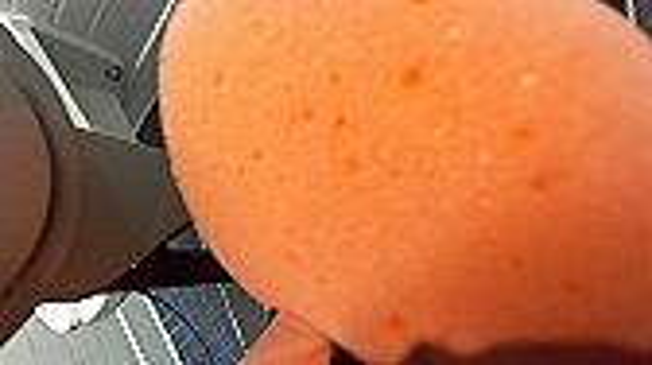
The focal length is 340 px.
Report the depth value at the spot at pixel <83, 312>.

25.5 inches

